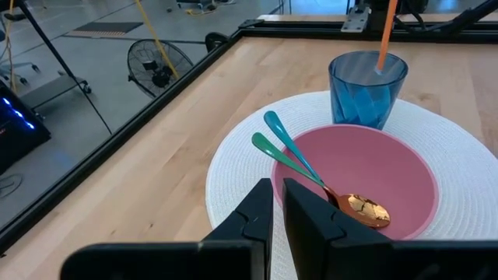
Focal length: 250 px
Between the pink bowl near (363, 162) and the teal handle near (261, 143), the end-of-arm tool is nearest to the teal handle.
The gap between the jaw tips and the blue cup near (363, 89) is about 8.8 in.
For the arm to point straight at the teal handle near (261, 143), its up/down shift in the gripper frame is 1.4 in down.
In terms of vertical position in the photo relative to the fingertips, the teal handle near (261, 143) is further up.
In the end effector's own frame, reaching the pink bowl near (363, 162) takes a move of 4.7 in right, 2.6 in down and 6.7 in forward.
